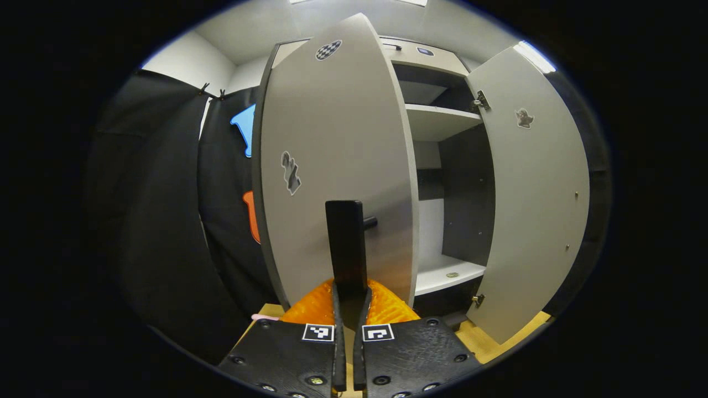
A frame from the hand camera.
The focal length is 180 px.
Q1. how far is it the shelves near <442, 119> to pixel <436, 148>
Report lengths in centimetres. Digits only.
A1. 23.3

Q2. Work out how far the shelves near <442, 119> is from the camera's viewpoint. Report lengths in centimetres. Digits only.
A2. 30.5

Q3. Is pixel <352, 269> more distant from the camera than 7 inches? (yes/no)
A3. no

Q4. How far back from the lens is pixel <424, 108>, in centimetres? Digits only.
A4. 27.0

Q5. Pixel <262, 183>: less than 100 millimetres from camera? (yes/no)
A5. no

